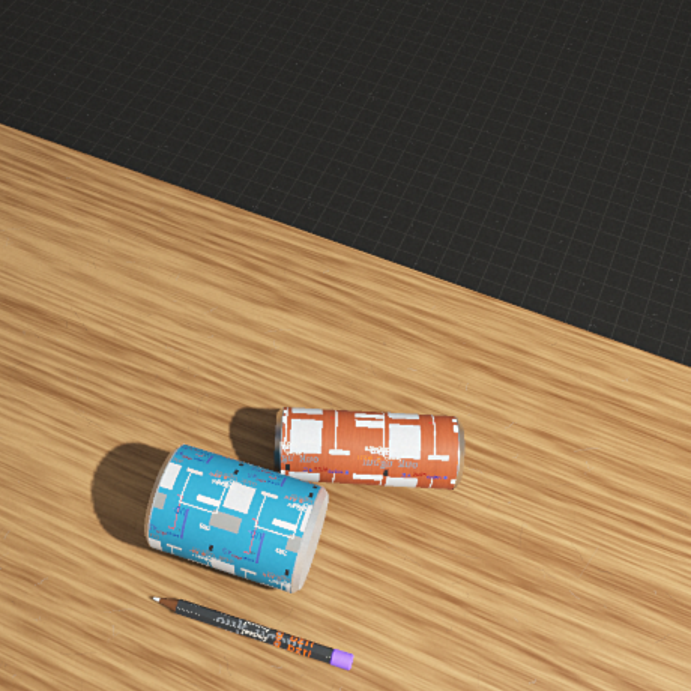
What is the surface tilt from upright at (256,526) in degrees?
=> 64 degrees
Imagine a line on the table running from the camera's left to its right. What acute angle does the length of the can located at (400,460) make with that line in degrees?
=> 1 degree
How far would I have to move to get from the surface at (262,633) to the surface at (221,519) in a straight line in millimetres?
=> 86 millimetres
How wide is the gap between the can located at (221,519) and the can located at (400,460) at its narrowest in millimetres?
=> 8 millimetres
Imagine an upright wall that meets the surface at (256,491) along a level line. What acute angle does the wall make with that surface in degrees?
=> 81 degrees
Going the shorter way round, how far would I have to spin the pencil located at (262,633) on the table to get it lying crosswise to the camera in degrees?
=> 16 degrees
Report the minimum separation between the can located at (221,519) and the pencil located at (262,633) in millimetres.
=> 26 millimetres
